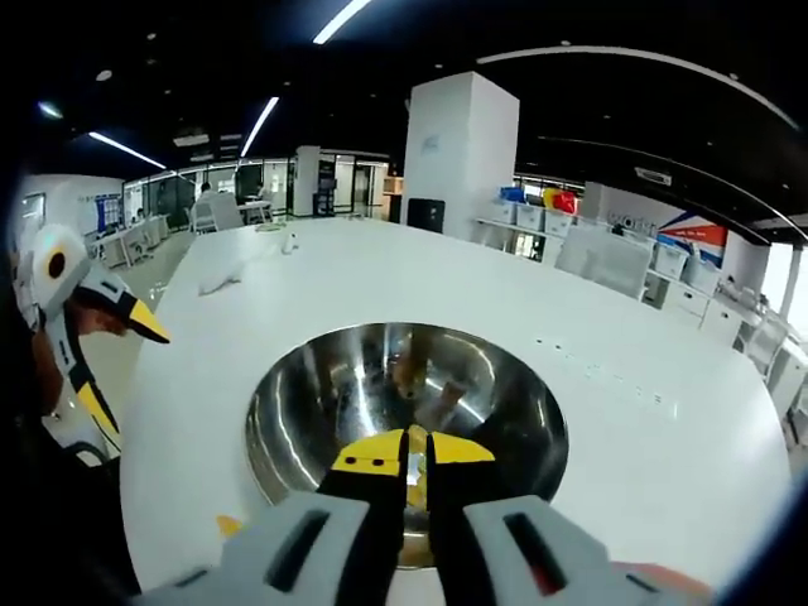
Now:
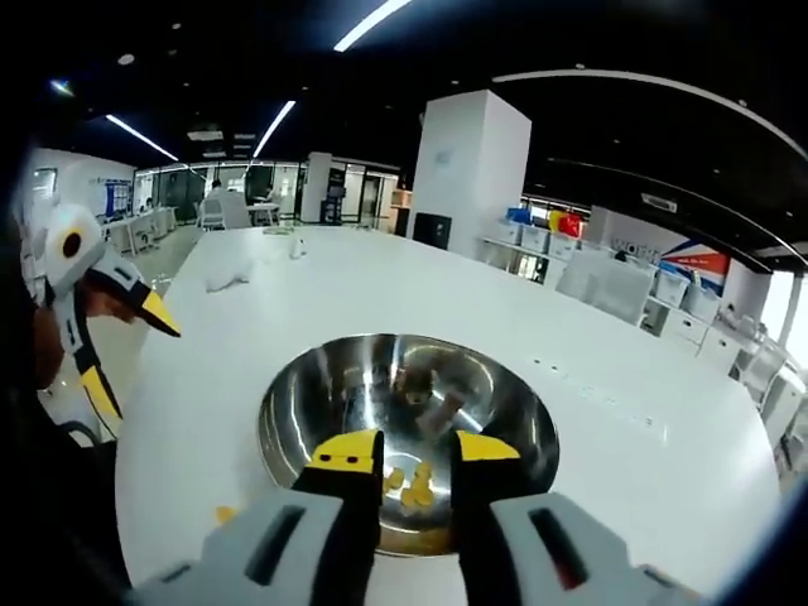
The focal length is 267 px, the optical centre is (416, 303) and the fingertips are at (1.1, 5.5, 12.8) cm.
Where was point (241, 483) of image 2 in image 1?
[240, 487]
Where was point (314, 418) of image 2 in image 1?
[303, 419]
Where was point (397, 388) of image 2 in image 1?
[392, 379]
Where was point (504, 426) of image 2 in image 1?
[506, 416]
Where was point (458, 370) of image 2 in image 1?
[455, 357]
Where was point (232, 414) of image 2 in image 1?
[227, 417]
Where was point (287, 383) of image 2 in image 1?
[271, 385]
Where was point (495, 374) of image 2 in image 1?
[495, 359]
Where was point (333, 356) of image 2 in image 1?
[321, 352]
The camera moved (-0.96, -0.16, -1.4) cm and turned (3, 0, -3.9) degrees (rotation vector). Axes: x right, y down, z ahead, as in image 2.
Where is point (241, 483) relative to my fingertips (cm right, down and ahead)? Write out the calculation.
Match in image 1: (240, 487)
Lens distortion: too large to triangulate
Estimated depth ≈ 14.8 cm
Right of the camera ≈ -14.7 cm
Down from the camera ≈ 15.1 cm
Offset = (right, down, depth) - fingertips = (-14.7, 15.1, 14.8) - (1.1, 5.5, 12.8) = (-15.8, 9.6, 2.0) cm
Between the fingers? no
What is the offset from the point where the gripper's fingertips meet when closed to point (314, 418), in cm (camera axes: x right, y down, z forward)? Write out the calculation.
Match in image 1: (303, 419)
Lens distortion: too large to triangulate
Estimated depth ≈ 17.3 cm
Right of the camera ≈ -7.5 cm
Down from the camera ≈ 8.5 cm
Offset = (right, down, depth) - fingertips = (-7.5, 8.5, 17.3) - (1.1, 5.5, 12.8) = (-8.6, 3.0, 4.5) cm
Between the fingers? no
